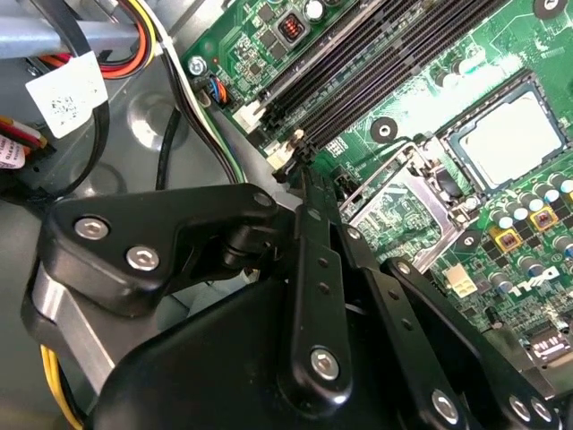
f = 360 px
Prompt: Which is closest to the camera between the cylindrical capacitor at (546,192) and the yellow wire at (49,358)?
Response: The yellow wire.

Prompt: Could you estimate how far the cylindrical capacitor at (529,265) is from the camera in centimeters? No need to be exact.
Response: 18 cm.

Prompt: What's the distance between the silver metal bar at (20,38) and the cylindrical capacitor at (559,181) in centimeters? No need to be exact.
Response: 20 cm.

